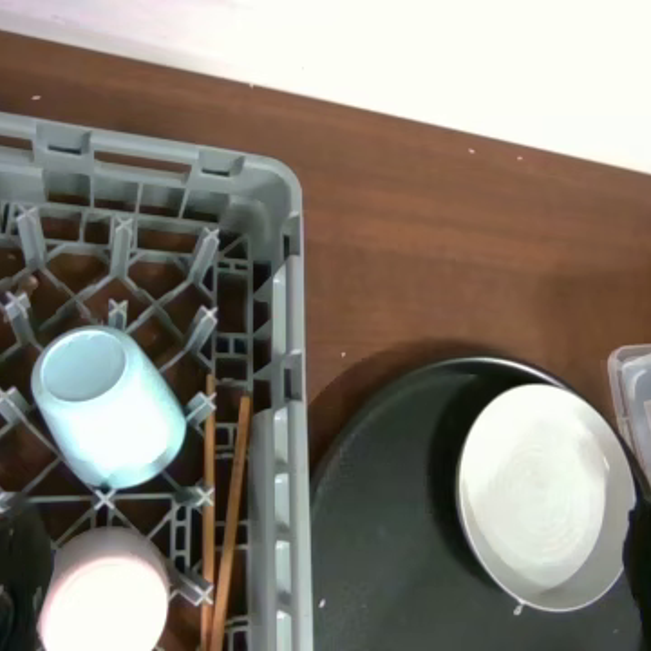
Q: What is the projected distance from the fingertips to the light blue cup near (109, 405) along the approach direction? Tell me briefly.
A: 18.3 centimetres more.
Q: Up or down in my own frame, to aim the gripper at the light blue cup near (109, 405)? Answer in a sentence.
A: It's down.
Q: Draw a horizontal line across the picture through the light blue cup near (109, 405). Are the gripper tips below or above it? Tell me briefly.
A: The gripper tips appear below the light blue cup near (109, 405) in the picture.
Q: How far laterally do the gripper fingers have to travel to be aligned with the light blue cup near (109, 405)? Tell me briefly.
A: Close to 12.0 centimetres to the left.
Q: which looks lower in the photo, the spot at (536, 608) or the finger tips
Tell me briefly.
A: In the photo, the spot at (536, 608) appears lower than the finger tips.
